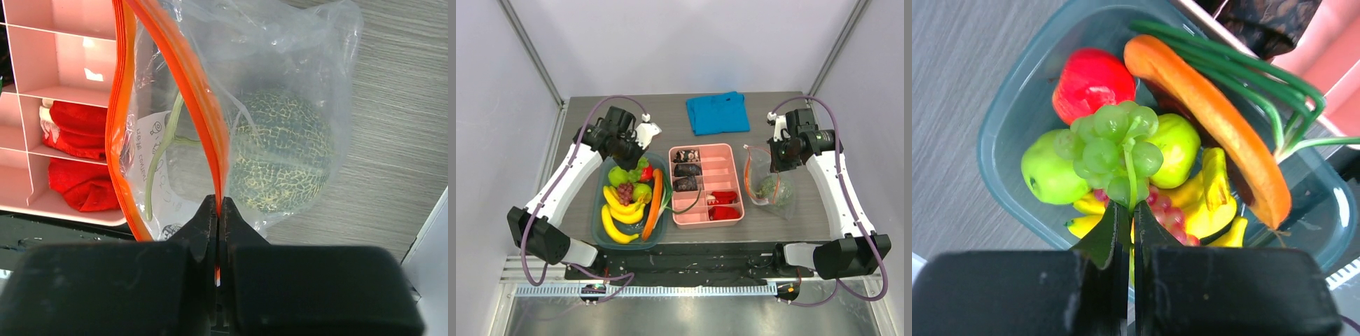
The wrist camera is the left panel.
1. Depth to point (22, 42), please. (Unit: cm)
It's about 25.1 centimetres away.
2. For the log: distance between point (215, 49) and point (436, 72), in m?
Around 0.241 metres, point to point.
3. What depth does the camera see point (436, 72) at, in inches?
Point (436, 72) sits about 11.6 inches away.
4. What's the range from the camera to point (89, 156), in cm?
Around 28.1 centimetres.
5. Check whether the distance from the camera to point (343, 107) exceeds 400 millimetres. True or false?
False.
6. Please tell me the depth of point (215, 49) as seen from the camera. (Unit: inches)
Estimated at 11.6 inches.
